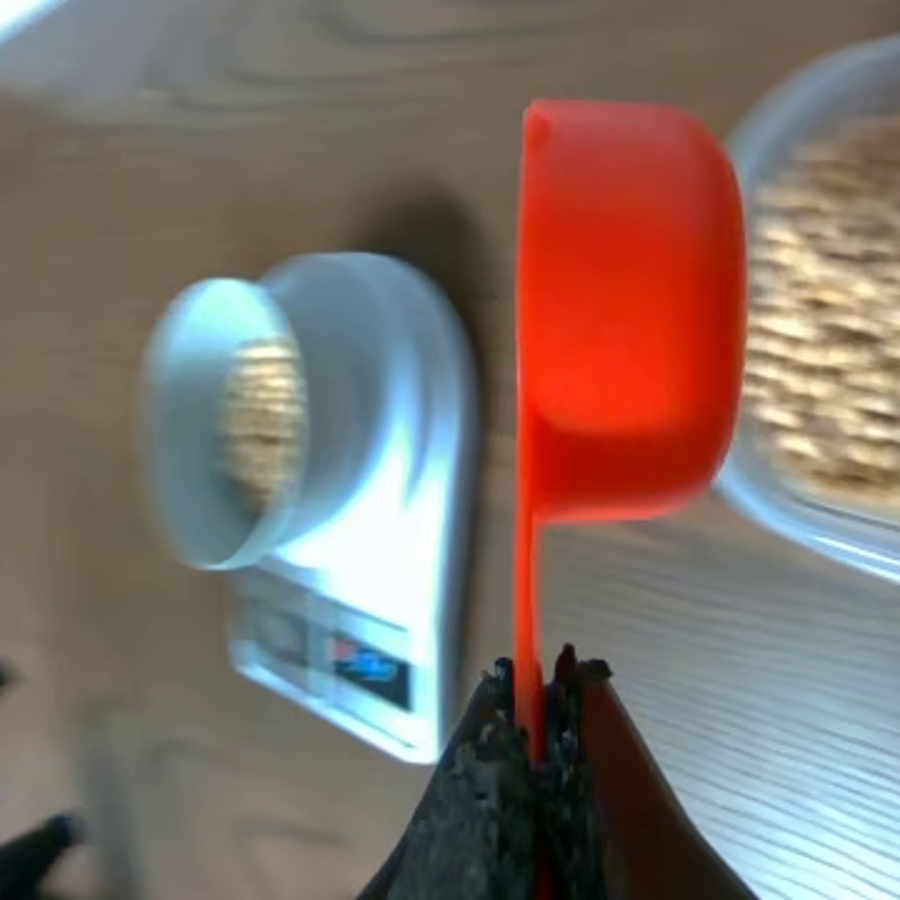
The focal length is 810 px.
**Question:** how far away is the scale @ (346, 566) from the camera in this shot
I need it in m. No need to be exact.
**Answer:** Close to 0.37 m.

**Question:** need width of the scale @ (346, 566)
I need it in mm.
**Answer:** I'd estimate 141 mm.

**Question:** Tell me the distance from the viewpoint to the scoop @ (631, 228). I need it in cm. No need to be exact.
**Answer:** About 9 cm.

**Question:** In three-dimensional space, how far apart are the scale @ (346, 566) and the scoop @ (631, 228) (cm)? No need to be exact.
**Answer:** Estimated: 30 cm.

